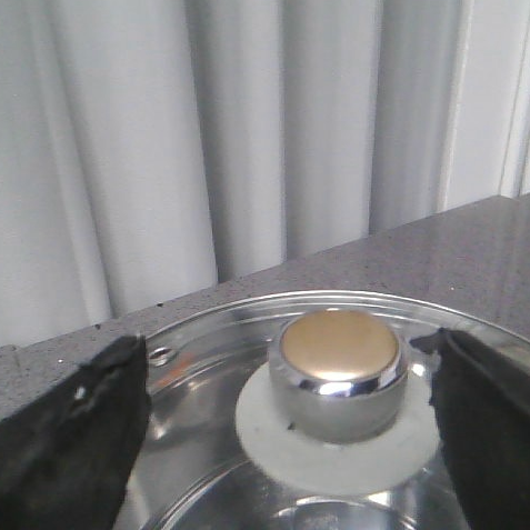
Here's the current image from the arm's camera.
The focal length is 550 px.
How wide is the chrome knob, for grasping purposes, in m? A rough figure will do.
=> 0.04 m
